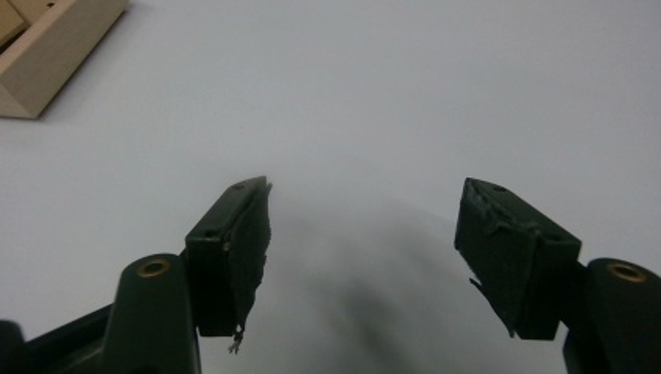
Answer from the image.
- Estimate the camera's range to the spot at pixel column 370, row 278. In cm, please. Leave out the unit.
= 13.7
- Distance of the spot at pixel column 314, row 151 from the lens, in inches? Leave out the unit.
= 6.9
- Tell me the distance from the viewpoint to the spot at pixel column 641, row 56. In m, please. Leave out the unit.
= 0.229
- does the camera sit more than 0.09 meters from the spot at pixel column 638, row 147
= Yep
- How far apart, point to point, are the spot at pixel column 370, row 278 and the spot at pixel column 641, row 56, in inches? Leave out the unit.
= 9.8
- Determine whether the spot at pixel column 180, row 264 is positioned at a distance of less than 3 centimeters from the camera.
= Nope
